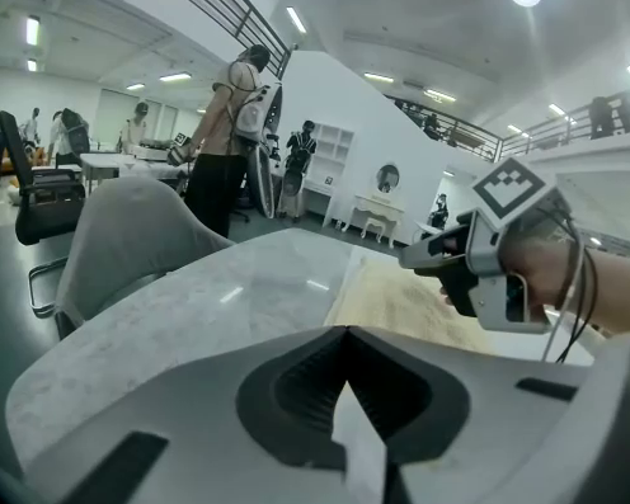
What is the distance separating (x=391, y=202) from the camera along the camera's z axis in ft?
11.875

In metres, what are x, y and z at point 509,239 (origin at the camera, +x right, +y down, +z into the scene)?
(0.173, -0.007, 0.121)

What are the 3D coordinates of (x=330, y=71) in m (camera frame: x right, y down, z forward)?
(0.214, -3.921, 3.146)

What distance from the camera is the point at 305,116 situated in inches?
142.28

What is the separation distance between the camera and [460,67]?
3.477 meters

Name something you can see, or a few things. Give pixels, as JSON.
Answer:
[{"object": "pants", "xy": [398, 311]}]

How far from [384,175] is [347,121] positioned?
4.577 ft

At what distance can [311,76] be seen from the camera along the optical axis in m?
3.322

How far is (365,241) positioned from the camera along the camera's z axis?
3.451 m

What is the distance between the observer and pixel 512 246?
0.121m

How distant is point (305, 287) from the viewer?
0.327m

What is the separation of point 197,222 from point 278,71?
17.024 feet

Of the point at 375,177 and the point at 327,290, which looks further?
the point at 375,177

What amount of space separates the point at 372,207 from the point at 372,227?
1.394ft

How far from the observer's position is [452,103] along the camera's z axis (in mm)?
5296

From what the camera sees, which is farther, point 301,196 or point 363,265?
point 301,196

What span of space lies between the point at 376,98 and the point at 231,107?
3.572 meters

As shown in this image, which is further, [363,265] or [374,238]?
[374,238]
